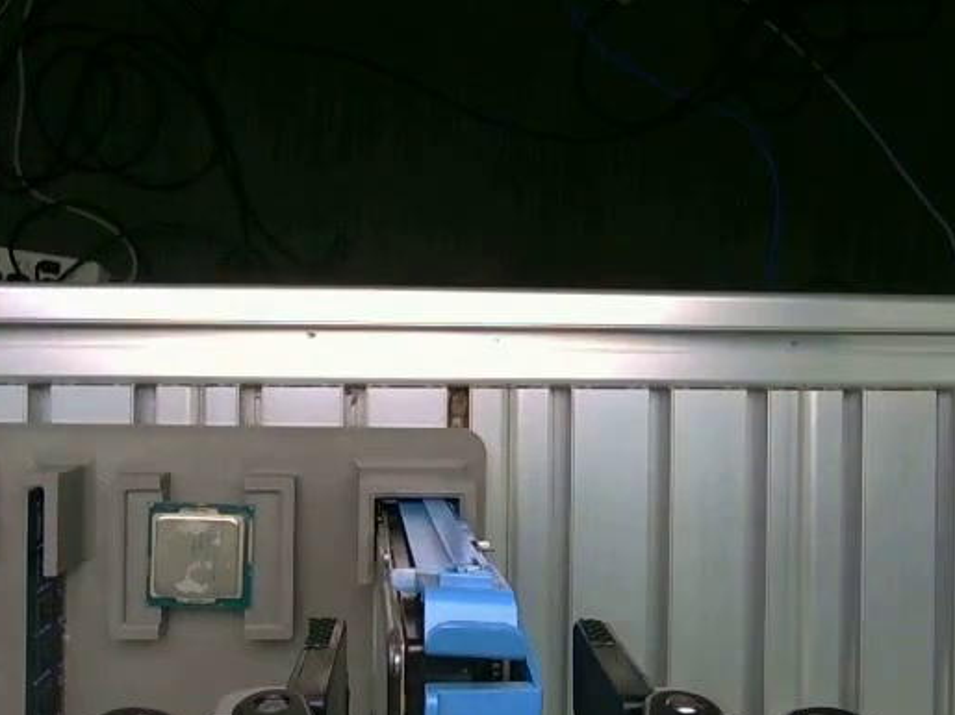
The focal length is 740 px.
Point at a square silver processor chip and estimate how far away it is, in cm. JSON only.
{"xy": [201, 556], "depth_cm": 25.9}
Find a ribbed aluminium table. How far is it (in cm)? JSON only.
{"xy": [757, 502], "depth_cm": 29.1}
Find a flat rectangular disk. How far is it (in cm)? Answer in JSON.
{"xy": [451, 651], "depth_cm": 12.3}
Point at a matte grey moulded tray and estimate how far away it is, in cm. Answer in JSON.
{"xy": [312, 465], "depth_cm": 27.3}
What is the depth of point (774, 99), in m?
1.15
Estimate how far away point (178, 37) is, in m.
1.09
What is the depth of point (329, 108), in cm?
110.3
